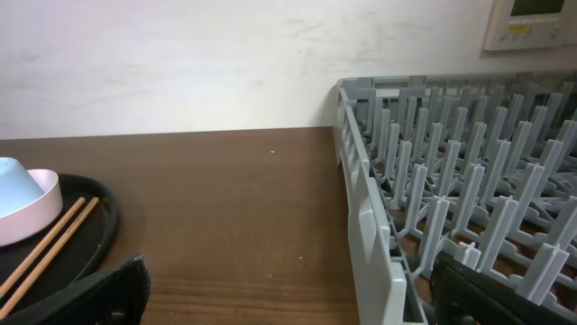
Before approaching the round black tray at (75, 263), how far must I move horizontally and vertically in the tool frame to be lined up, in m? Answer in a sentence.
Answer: It's 0.235 m left and 0.165 m down in the gripper's frame.
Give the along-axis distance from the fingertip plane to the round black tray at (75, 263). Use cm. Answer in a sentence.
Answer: The round black tray at (75, 263) lies ahead of the gripper tips, along the gripper axis, by 17.2 cm.
